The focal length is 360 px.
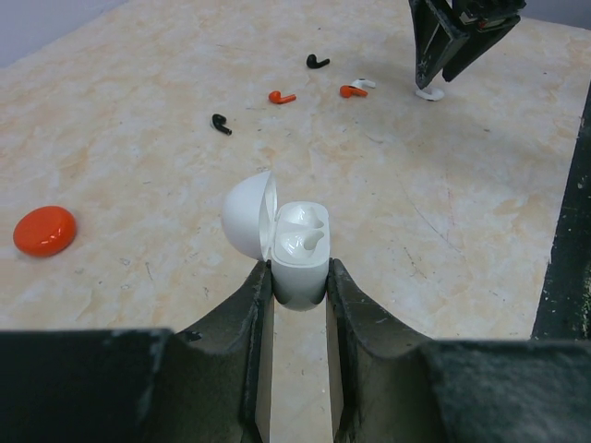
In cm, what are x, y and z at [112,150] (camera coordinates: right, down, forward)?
(-20.7, -7.8, 39.4)

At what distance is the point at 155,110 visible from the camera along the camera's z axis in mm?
433

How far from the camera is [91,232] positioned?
0.330m

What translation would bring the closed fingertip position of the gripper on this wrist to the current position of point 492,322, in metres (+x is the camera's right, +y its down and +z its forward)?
(0.143, 0.056, 0.119)

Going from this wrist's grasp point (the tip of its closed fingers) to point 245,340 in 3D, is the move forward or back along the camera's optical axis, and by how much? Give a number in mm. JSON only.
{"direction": "back", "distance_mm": 72}

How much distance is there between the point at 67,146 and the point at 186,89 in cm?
15.3

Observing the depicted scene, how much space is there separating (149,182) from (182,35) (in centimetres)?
29.8

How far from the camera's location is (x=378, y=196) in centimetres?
34.2

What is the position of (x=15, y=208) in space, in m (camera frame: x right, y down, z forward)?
(-0.280, -0.014, 0.351)

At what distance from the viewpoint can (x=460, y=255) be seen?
0.302 metres

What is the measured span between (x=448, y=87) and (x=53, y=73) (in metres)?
0.525

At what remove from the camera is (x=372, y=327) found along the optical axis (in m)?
0.089

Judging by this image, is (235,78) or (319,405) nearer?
(319,405)

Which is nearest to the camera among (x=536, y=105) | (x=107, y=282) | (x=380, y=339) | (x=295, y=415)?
(x=380, y=339)

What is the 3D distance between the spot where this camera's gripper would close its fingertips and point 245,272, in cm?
15.9

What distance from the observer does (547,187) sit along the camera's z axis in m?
0.341

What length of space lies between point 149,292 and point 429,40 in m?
0.353

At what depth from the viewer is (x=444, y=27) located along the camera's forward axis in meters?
0.329

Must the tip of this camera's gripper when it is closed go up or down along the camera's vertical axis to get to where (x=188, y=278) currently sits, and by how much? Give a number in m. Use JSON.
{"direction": "down", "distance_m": 0.027}

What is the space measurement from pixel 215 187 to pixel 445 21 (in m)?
0.264

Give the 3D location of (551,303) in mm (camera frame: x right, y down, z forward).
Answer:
(196, 63, 278)

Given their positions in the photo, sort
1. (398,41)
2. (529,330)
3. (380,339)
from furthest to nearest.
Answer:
(398,41), (529,330), (380,339)

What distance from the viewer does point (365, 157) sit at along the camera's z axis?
373 millimetres

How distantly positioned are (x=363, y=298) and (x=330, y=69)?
0.423 metres

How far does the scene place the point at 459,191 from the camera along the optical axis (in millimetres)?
342

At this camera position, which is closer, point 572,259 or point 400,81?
point 572,259

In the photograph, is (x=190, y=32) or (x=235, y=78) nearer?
(x=235, y=78)
